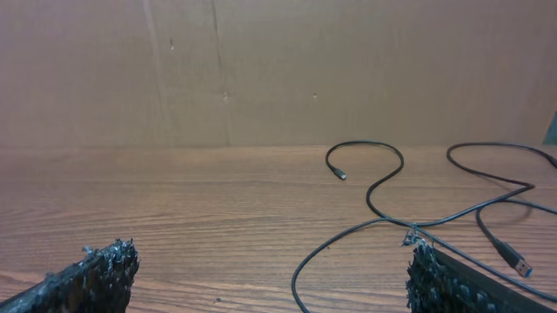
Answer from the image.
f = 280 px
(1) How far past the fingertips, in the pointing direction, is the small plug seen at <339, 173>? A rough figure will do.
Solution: Around 0.38 m to go.
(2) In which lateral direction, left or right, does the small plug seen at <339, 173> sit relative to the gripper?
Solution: Right!
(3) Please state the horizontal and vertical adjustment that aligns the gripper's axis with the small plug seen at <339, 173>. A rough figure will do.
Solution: Move the gripper 0.11 m to the right and 0.17 m down.
